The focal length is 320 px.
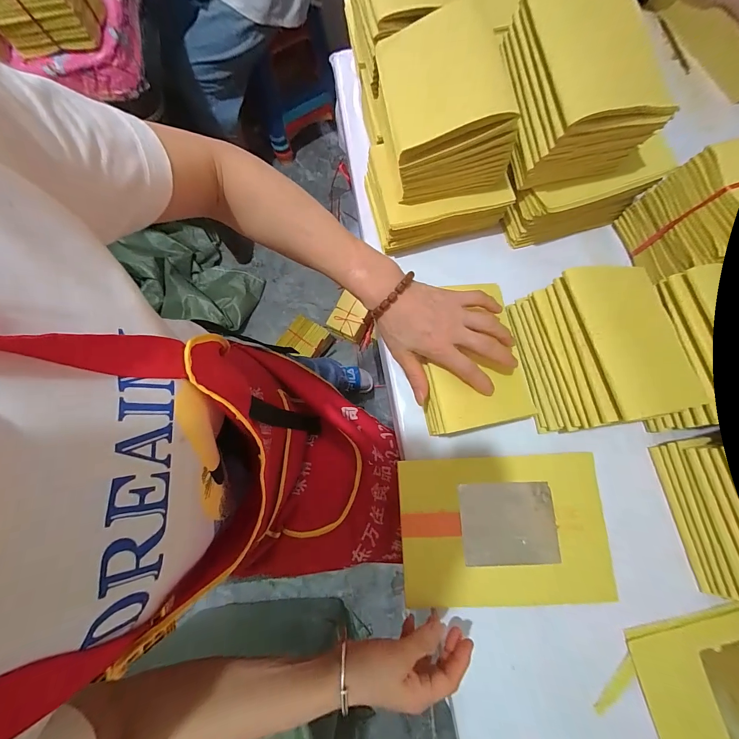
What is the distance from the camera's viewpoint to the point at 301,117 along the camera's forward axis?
1.437 metres

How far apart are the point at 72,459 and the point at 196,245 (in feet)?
4.755

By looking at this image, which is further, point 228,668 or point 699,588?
point 699,588

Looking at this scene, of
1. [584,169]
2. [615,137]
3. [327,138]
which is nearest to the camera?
[615,137]

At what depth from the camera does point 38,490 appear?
146 mm

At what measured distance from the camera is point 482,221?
0.436m

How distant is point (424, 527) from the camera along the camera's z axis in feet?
1.231

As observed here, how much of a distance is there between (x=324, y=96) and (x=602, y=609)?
1.869 m

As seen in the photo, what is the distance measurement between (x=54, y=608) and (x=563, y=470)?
17.11 inches

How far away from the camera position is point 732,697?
1.169ft

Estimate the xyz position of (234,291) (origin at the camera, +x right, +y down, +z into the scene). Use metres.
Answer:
(-0.559, -0.325, 1.342)

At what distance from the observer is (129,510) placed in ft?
0.575

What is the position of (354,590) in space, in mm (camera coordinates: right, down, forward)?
(-53, 798, 1168)

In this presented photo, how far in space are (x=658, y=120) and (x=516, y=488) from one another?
0.404m

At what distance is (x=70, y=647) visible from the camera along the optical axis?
155 millimetres

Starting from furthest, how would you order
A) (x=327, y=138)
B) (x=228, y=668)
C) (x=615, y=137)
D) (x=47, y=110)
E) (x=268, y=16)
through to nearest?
(x=327, y=138), (x=268, y=16), (x=615, y=137), (x=228, y=668), (x=47, y=110)

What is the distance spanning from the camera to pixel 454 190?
0.392 metres

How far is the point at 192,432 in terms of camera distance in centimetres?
20.9

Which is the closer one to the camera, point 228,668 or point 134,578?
point 134,578

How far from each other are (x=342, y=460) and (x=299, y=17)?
4.672ft

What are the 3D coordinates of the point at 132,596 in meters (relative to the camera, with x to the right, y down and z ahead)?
(-0.127, 0.121, 0.173)

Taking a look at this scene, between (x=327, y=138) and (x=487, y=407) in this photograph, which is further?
(x=327, y=138)

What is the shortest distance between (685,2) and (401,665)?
3.156ft
